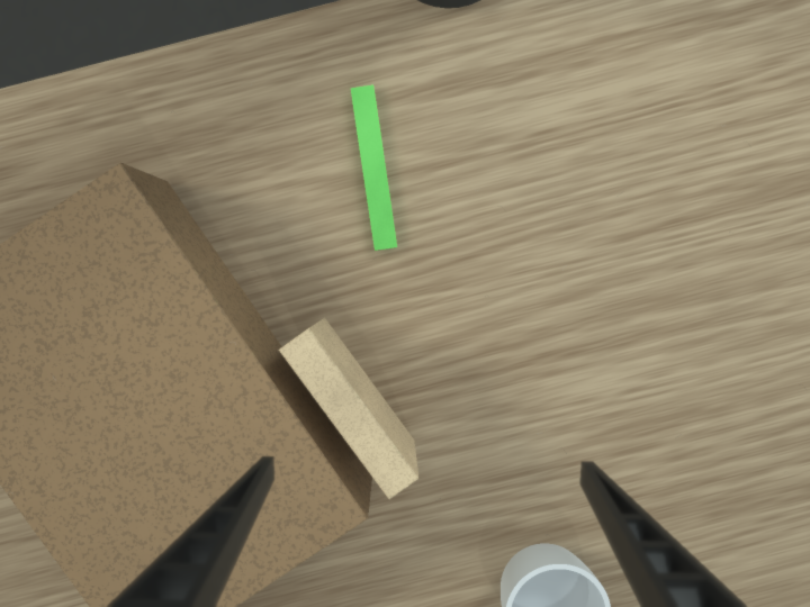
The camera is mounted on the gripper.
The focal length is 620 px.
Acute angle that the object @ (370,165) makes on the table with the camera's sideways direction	82 deg
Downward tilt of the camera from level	87 deg
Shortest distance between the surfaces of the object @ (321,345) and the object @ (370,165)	5 cm
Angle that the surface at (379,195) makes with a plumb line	90 deg
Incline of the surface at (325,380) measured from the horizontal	0 deg
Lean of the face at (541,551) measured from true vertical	7 deg
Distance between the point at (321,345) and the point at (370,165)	13 cm
